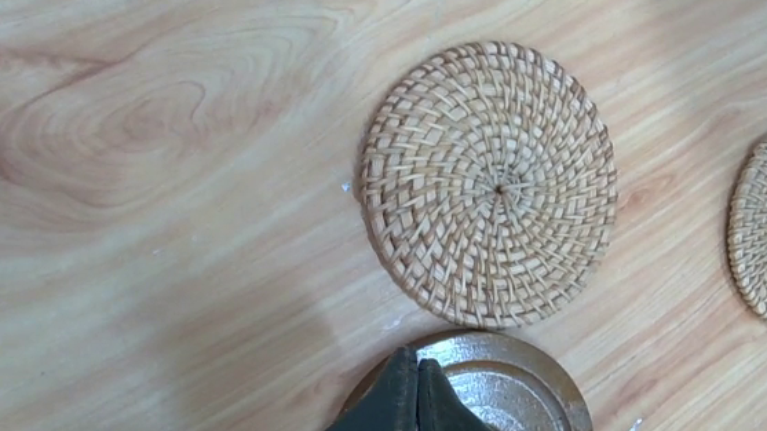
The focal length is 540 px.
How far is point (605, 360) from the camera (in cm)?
22.5
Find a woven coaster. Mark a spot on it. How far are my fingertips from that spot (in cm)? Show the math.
Where the fingertips would meet: at (416, 362), depth ≈ 14.9 cm
Woven coaster: at (488, 170), depth ≈ 20.4 cm
Forward = object depth - fingertip depth = 20.4 - 14.9 = 5.5 cm
Right of the fingertips ≈ 2.7 cm
Down from the fingertips ≈ -6.6 cm
Total distance = √(forward² + right² + down²) = √(5.5² + 2.7² + (-6.6)²) = 9.0 cm
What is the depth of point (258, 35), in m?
0.173
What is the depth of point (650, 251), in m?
0.230
